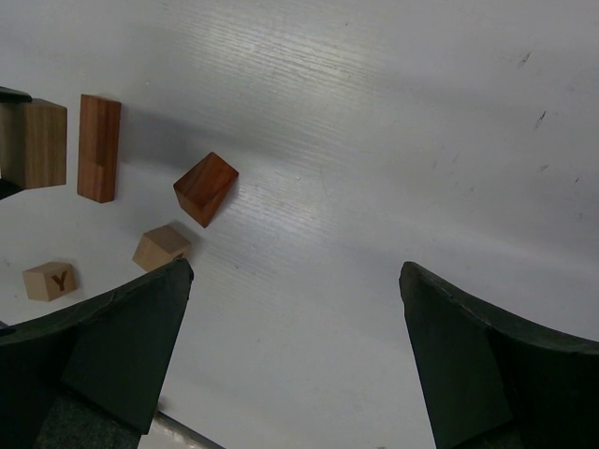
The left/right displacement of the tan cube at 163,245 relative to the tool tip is 112 mm left.
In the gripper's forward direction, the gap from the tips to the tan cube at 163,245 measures 95 mm.
